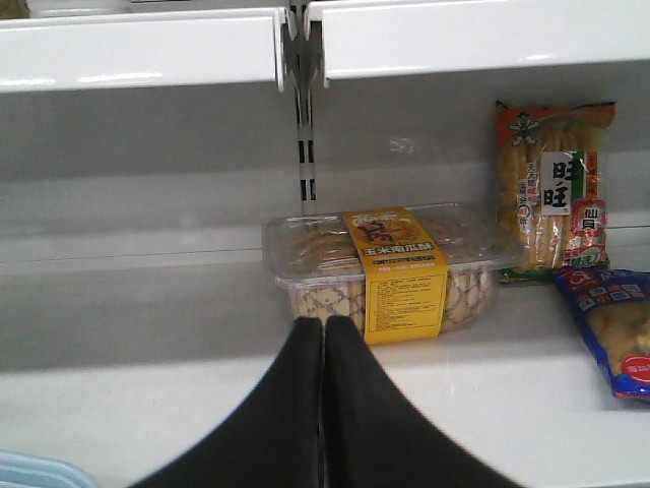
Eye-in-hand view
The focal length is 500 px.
(1) At what distance from the camera does pixel (303, 389) appear?
1) 3.3 inches 2) 1.0 inches 3) 1.8 inches
Solution: 1)
(2) Depth estimate for pixel (389, 50), please.
1) 8.1 inches 2) 2.6 inches 3) 1.5 inches 4) 4.6 inches
Solution: 1)
(3) Estimate the camera's range to pixel (418, 218).
1) 43.1 inches 2) 20.6 inches 3) 89.9 inches
Solution: 2)
(4) Does the camera see pixel (65, 353) from a shorter distance than pixel (630, 447)?
1) No 2) Yes
Solution: 1)
(5) Depth to pixel (433, 239), please.
1) 10.1 inches 2) 18.5 inches 3) 33.9 inches
Solution: 2)
